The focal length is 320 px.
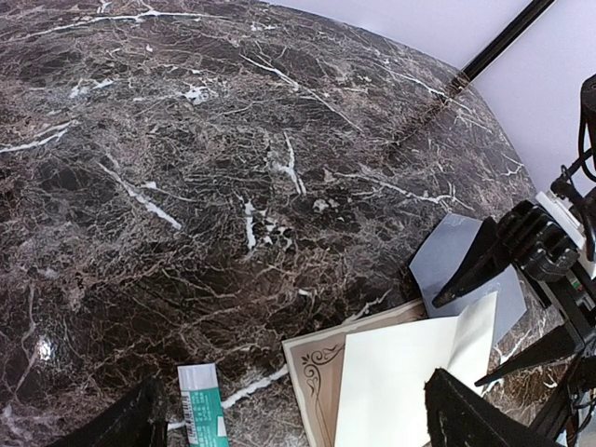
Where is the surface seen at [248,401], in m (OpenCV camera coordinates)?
(-0.028, 0.116, 0.187)

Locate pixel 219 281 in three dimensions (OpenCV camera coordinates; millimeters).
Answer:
(-49, 39, 216)

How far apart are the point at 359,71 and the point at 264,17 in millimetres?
162

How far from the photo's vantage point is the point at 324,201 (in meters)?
0.286

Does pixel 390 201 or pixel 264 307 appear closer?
pixel 264 307

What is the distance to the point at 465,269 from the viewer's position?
0.210 metres

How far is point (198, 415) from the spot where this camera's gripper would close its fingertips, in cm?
9.7

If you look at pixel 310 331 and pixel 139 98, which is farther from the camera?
pixel 139 98

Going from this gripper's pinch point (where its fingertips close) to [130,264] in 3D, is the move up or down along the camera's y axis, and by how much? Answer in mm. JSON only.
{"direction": "up", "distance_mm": 28}

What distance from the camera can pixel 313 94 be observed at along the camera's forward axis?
0.351 metres

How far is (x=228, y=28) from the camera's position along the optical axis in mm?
351

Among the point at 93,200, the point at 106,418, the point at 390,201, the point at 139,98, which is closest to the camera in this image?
the point at 106,418

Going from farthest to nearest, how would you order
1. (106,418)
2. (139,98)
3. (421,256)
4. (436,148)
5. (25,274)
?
(436,148) → (421,256) → (139,98) → (25,274) → (106,418)

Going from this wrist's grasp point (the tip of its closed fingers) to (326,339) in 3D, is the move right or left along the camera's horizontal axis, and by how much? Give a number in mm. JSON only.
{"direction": "right", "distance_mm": 25}

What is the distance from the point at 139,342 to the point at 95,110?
195mm

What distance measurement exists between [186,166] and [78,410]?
0.194 m

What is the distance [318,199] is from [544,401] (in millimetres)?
435

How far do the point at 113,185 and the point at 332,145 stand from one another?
21.5 cm

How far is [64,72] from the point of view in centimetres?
23.1

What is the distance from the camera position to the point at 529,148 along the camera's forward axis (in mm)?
635

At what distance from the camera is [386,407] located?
183 mm

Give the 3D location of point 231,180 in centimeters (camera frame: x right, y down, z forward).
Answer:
(-4.8, -3.6, 25.6)

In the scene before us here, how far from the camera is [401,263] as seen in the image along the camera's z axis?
29.3 centimetres

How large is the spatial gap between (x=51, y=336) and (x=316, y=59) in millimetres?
421

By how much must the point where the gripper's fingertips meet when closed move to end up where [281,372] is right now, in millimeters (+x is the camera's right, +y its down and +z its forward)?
(-8, 48, 112)

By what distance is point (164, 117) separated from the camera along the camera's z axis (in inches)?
10.03
